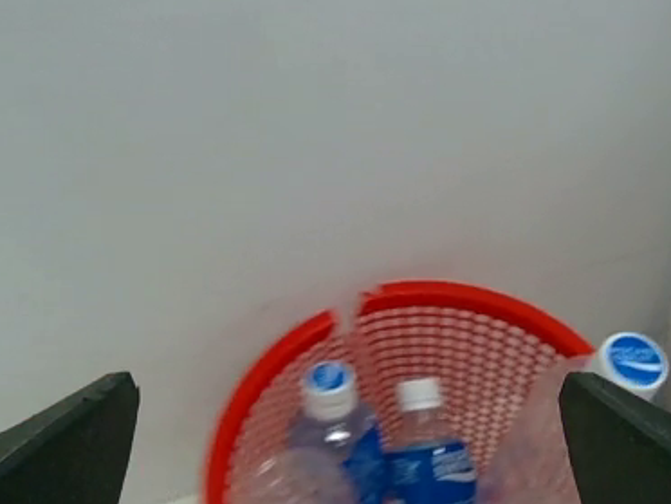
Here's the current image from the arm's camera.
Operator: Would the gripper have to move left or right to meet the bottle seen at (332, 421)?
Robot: Left, I think.
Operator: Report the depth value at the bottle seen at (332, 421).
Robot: Looks like 17.0 inches.
